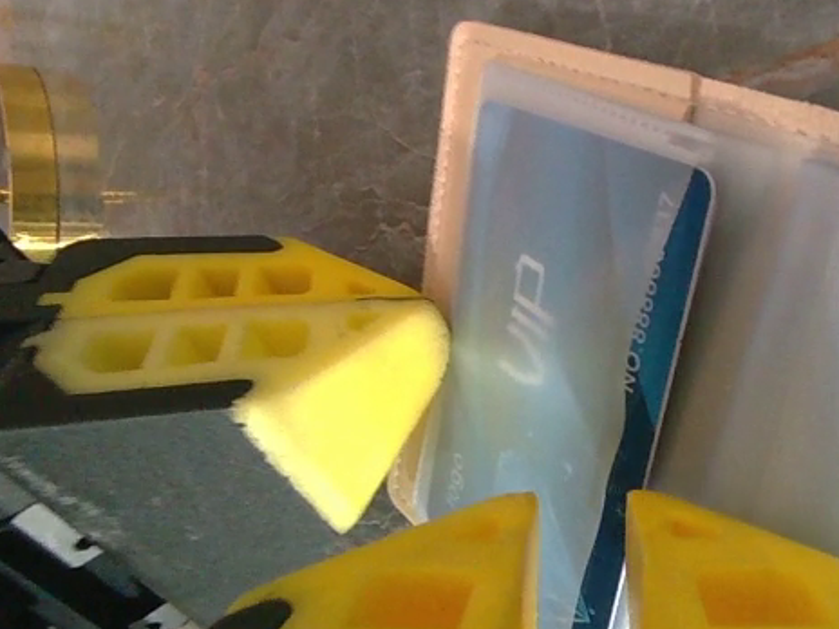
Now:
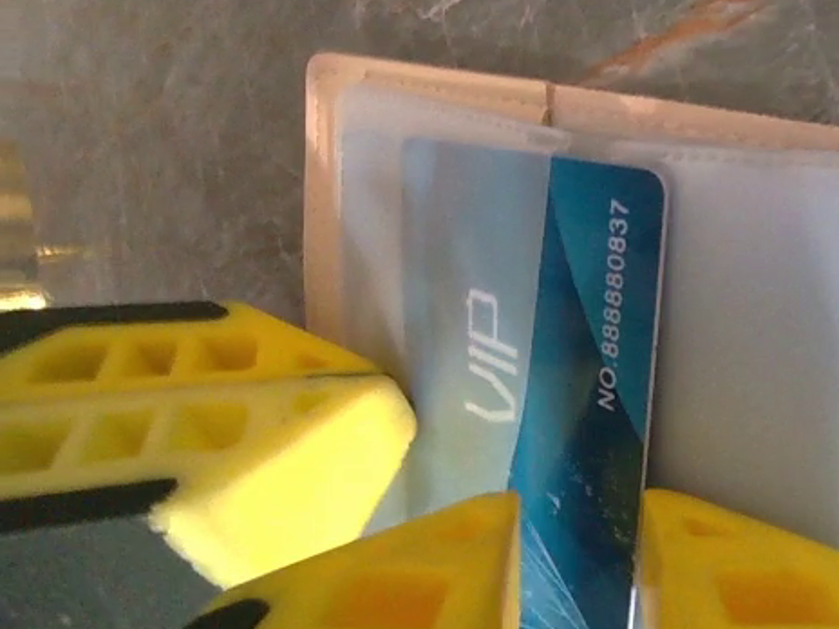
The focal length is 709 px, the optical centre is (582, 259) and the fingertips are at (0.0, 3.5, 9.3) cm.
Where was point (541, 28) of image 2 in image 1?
[721, 8]
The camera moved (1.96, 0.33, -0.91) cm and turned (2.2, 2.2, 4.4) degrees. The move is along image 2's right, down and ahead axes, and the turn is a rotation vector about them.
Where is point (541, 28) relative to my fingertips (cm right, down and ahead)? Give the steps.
Same point in image 1: (721, 8)
Lens distortion: small
With the camera's turn undone = (721, 8) rotated by (-2.2, -2.2, -4.4) degrees = (673, 31)
Shift in x = 673 − 541 = 132 px
Pixels from centre = 673 − 582 = 91 px
Depth = (focal length × move right − pixels from centre × move ahead) / shift = (709 × 1.96 − 91 × (-0.91)) / 132 = (1389.64 − (-82.81)) / 132 = 1472.45 / 132 = 11.2 cm
Right of the camera = (x − centre x) × depth / focal length = (541 − 582) × 11.2 / 709 = -0.6 cm
Down from the camera = (y − centre y) × depth / focal length = (28 − 259) × 11.2 / 709 = -3.6 cm
From the fingertips = (right, down, depth) − fingertips = (-0.6, -3.6, 11.2) − (0.0, 3.5, 9.3) = (-0.6, -7.1, 1.9) cm
Would the fingertips close on that exact spot? no
